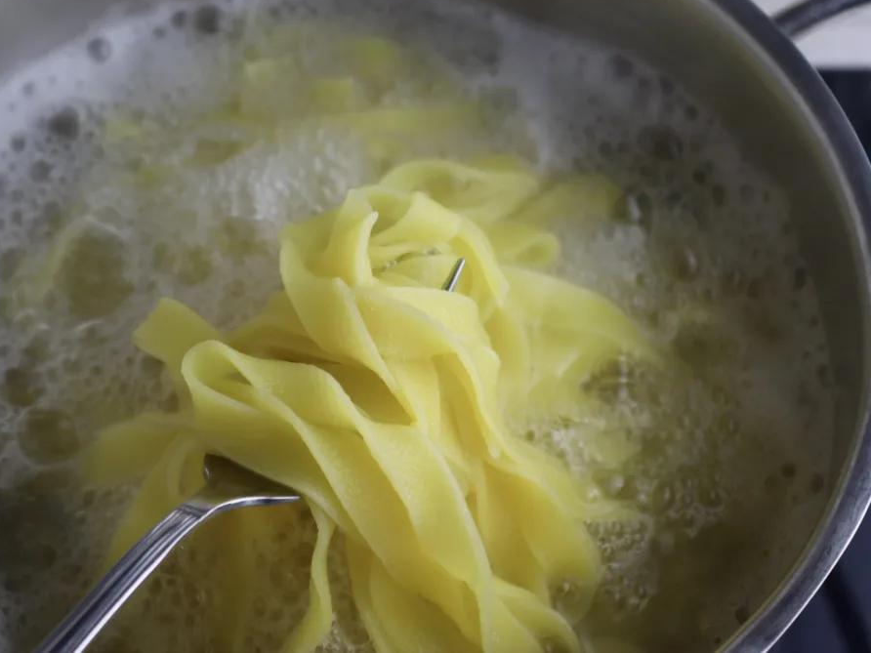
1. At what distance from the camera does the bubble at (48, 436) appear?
30.8 cm.
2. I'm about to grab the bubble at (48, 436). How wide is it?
1.4 cm.
